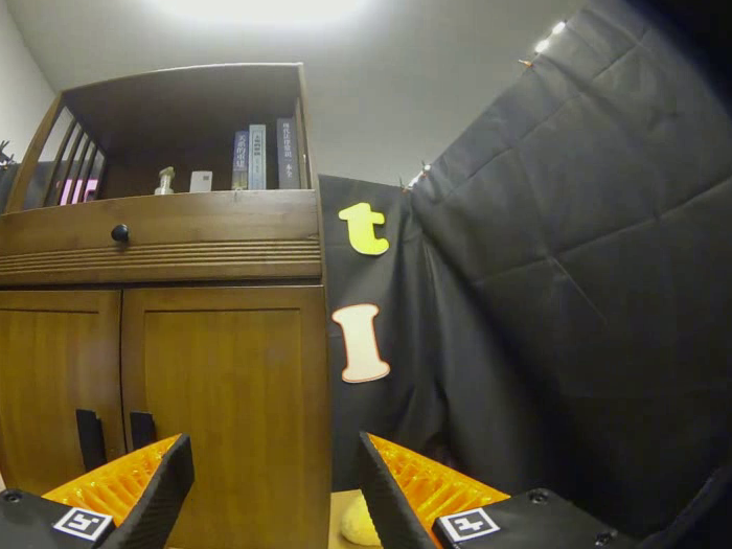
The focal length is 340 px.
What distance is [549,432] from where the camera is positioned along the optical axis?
733mm

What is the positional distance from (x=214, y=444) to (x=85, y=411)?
181 millimetres

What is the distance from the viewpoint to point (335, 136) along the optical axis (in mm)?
1599

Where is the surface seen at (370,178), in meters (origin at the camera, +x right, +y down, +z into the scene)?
(0.043, -0.559, 1.684)

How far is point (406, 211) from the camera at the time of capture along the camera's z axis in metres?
1.548

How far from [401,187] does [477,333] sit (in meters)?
0.921

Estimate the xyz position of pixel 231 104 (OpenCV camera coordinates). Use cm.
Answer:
(-29.4, -48.2, 67.9)

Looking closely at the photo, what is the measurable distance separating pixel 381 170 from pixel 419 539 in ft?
5.840

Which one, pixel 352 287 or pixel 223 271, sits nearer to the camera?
pixel 223 271

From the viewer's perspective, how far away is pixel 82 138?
0.588m

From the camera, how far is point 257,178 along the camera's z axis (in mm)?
619

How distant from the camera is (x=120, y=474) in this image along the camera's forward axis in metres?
0.075

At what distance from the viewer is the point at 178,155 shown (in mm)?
788

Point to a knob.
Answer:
[120,234]

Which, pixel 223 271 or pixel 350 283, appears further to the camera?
pixel 350 283

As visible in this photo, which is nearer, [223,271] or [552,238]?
[223,271]

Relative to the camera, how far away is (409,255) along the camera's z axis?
1432 mm

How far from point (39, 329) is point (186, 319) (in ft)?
0.778
